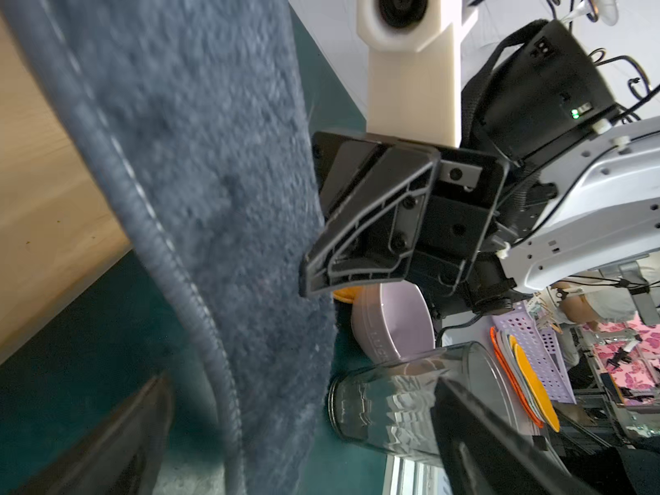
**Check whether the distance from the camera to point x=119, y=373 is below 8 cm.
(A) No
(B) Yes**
A

